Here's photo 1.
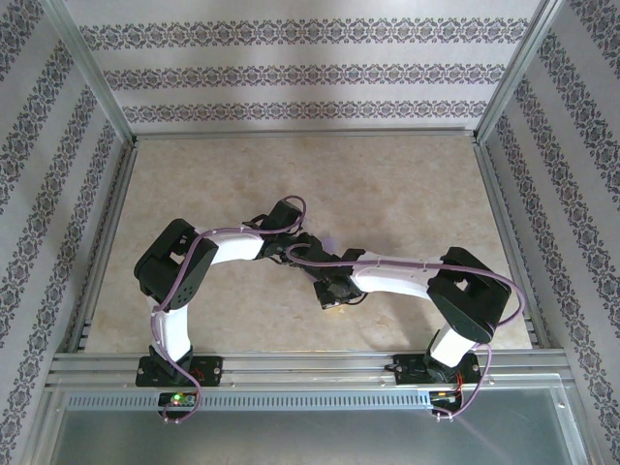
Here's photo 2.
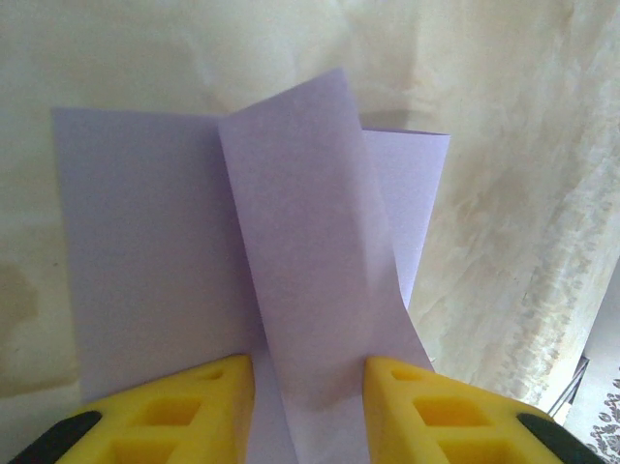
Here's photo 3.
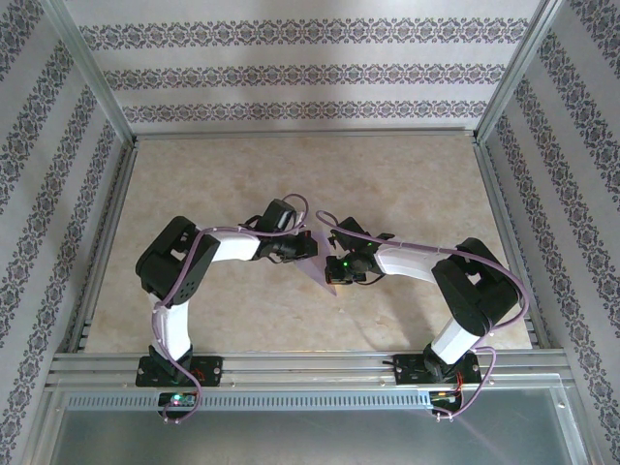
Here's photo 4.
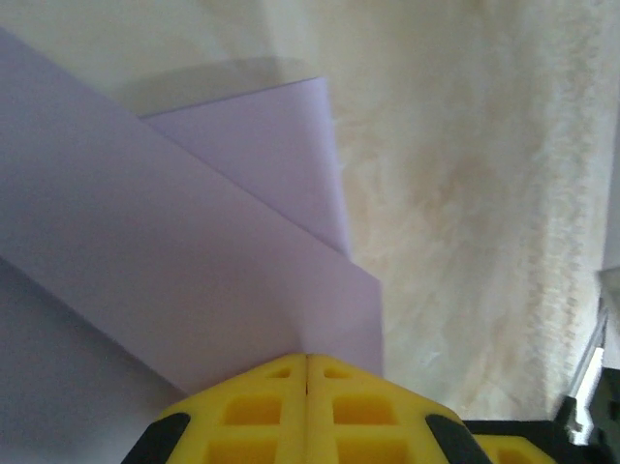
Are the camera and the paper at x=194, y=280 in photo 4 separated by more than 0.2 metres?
no
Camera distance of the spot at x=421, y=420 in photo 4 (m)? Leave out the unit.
0.062
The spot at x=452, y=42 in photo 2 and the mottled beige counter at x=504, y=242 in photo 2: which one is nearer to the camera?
spot at x=452, y=42 in photo 2
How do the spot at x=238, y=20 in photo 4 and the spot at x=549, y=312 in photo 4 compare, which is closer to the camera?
spot at x=238, y=20 in photo 4
